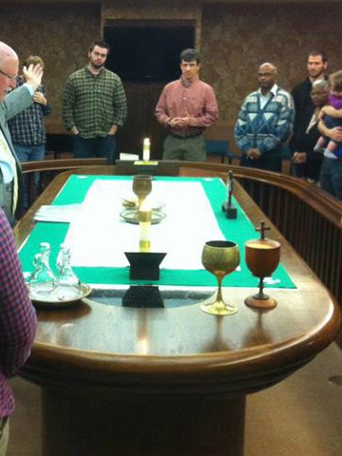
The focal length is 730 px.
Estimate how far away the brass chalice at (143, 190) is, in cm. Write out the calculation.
Edge pixels: (138, 174), (138, 209)
True size ≈ 14.3 cm
Size in pixels = 209 - 174 = 35 px
Distance from the camera = focal length · true size / size in pixels = 730 · 14.3 / 35 = 298.3 cm
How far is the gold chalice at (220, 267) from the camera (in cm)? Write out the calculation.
Edge pixels: (220, 240), (220, 316)
True size ≈ 20.9 cm
Size in pixels = 316 - 240 = 76 px
Distance from the camera = focal length · true size / size in pixels = 730 · 20.9 / 76 = 200.7 cm
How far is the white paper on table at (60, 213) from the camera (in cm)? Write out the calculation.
Edge pixels: (34, 215), (78, 213)
True size ≈ 19.9 cm
Size in pixels = √((78 - 34)² + (215 - 213)²) = 44 px
Distance from the camera = focal length · true size / size in pixels = 730 · 19.9 / 44 = 330.2 cm
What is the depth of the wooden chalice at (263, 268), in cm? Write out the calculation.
Edge pixels: (262, 221), (262, 310)
True size ≈ 25.1 cm
Size in pixels = 310 - 221 = 89 px
Distance from the camera = focal length · true size / size in pixels = 730 · 25.1 / 89 = 205.9 cm
